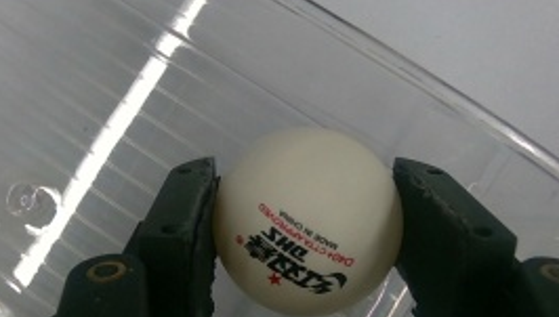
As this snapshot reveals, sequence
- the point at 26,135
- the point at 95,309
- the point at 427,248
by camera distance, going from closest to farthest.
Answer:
the point at 95,309 → the point at 427,248 → the point at 26,135

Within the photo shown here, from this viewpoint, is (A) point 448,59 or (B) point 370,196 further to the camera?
(A) point 448,59

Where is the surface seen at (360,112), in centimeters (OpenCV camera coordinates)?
(2.9, -1.6, 16.4)

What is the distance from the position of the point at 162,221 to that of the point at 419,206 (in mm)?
47

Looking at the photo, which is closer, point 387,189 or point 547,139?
point 387,189

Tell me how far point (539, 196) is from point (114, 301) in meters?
0.152

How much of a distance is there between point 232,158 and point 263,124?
16 mm

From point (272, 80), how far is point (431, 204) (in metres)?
0.093

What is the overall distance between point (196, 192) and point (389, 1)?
11.4cm

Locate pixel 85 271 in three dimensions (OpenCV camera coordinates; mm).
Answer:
(-29, 17, 67)

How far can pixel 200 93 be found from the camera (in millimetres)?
162

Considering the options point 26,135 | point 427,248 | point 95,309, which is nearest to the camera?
point 95,309

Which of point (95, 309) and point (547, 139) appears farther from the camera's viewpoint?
point (547, 139)

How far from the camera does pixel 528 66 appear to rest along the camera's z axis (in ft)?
0.539

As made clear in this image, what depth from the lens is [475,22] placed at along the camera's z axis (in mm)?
165

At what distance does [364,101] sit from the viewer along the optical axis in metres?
0.164

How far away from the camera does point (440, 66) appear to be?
164mm

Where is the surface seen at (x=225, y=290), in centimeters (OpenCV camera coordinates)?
(-1.9, 4.6, 15.6)

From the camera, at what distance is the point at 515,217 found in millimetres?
162

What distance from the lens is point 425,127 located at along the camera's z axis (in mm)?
163

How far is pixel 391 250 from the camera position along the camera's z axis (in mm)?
88

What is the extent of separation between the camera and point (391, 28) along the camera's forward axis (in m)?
0.165
